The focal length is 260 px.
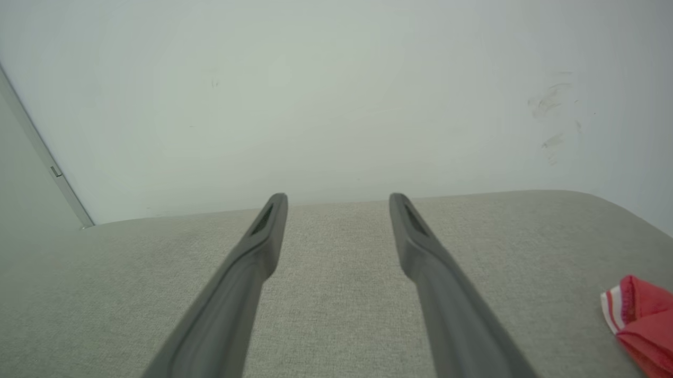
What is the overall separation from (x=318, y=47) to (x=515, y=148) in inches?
19.59

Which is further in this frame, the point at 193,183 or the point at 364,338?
the point at 193,183

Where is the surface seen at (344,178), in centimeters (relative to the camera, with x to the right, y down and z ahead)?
(2.0, -2.9, 67.0)

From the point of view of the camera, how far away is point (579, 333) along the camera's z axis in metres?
0.204

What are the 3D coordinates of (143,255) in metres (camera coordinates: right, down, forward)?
(-0.310, 0.108, 0.405)

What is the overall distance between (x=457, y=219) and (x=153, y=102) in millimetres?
767

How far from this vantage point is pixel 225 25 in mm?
561

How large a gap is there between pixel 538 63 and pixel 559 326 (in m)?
0.527

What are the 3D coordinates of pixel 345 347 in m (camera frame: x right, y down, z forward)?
(0.007, 0.138, 0.224)

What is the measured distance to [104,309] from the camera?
304mm

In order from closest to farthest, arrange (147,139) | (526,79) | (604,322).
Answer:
(604,322) < (526,79) < (147,139)

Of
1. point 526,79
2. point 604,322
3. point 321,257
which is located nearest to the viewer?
point 604,322

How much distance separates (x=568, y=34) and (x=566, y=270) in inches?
19.57

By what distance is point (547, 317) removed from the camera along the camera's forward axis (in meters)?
0.221

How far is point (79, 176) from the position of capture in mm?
806

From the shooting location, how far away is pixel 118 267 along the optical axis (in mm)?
387

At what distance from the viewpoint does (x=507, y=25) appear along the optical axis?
49.2 centimetres

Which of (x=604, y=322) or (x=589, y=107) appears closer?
(x=604, y=322)

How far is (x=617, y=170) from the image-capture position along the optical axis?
57.0 cm

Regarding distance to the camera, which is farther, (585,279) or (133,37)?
(133,37)

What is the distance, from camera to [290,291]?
288 millimetres

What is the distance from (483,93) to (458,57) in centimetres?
9.4

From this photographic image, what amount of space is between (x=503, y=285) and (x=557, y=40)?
20.88 inches
